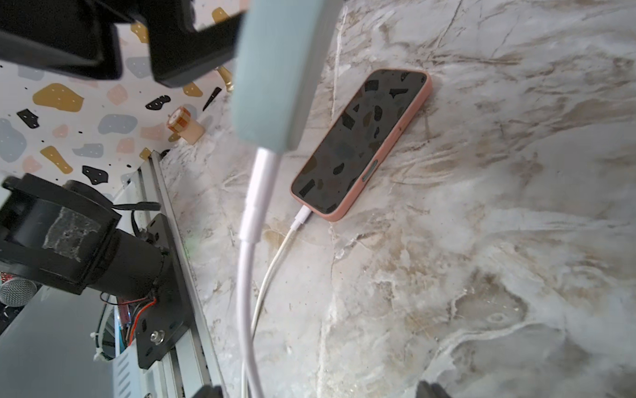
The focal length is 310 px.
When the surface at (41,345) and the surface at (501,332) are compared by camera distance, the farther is the surface at (41,345).
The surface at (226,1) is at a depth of 56 centimeters.
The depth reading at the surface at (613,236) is 16 centimeters.
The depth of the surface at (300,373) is 21 centimeters.
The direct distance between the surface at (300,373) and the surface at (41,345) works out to 49 centimeters.
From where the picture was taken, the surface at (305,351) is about 22 centimeters away.
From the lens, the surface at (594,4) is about 23 centimeters away.
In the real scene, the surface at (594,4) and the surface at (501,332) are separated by 23 centimeters, point to point.
